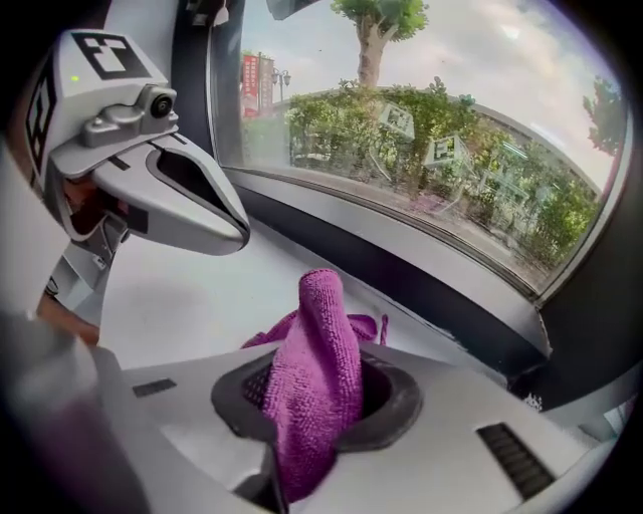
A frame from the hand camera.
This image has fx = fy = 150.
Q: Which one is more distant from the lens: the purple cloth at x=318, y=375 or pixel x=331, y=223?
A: pixel x=331, y=223
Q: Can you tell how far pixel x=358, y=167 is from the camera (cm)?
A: 19 cm
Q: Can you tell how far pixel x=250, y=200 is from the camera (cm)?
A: 24 cm
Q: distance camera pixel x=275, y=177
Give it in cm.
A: 28 cm
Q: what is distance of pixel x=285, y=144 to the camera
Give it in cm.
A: 25 cm
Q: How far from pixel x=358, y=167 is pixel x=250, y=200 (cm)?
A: 18 cm
